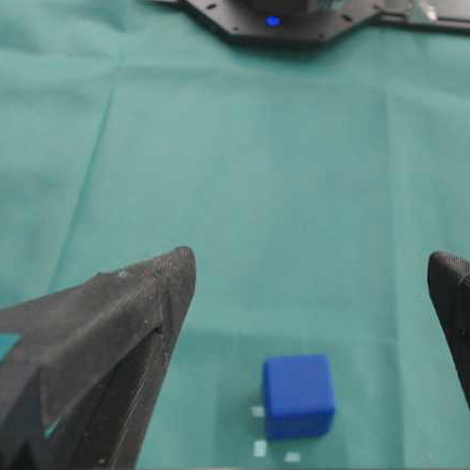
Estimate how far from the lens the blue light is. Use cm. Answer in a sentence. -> The distance between the camera and the blue light comes out to 63.0 centimetres.
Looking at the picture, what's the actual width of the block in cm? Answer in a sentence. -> The block measures 4.0 centimetres across.
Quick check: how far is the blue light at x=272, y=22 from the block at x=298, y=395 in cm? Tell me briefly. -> Straight-line distance, the blue light to the block: 37.3 centimetres.
